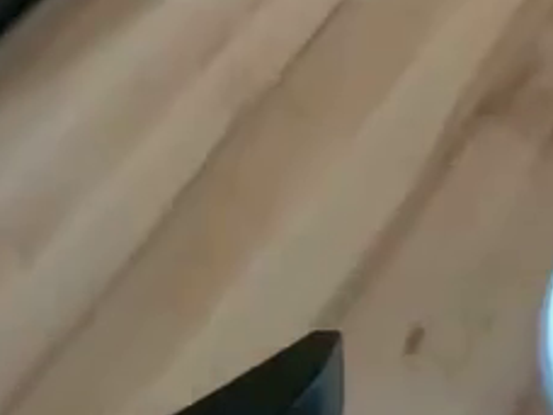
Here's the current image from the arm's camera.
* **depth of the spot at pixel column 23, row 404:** 0.412 meters
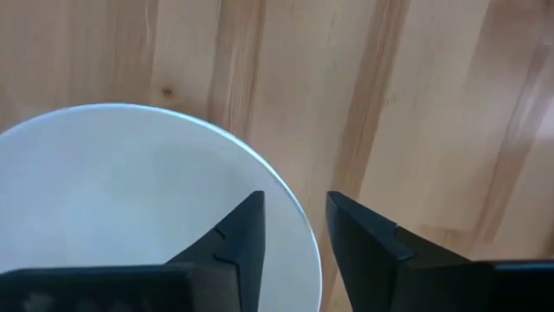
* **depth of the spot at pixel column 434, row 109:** 0.169 meters
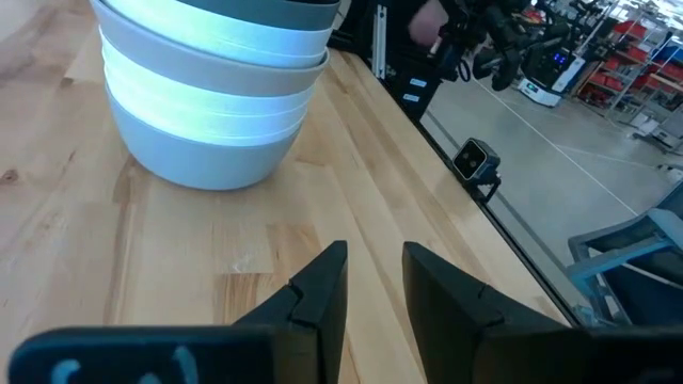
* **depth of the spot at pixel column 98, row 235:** 0.199 meters
